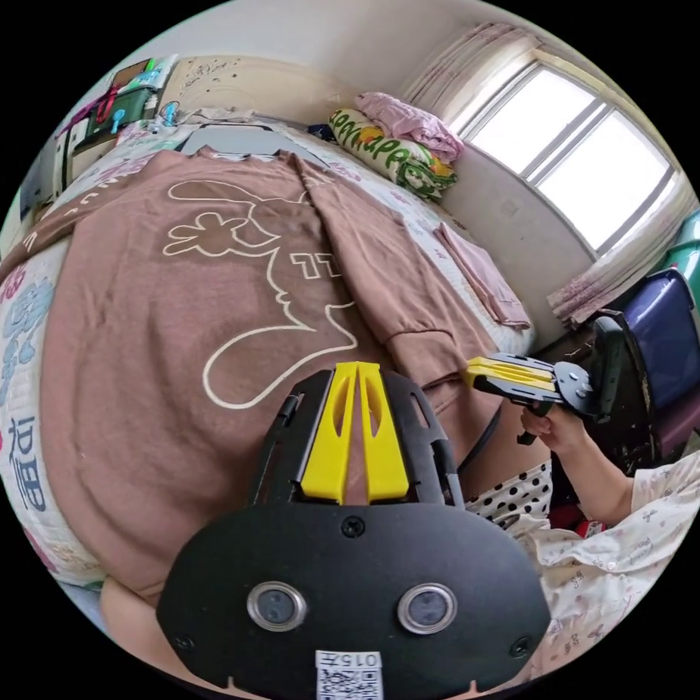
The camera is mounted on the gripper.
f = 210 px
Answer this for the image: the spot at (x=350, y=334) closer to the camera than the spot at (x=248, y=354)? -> no
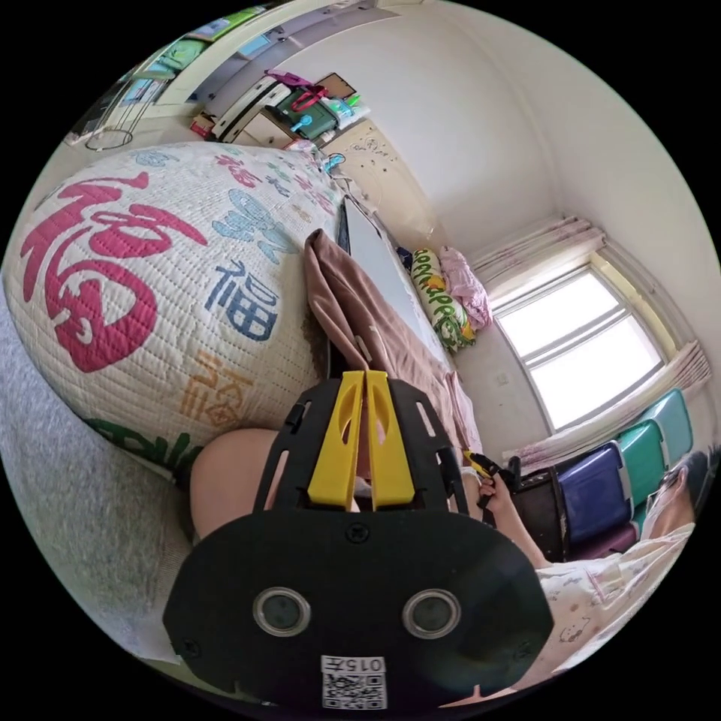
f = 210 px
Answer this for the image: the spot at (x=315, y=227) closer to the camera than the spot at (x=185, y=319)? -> no
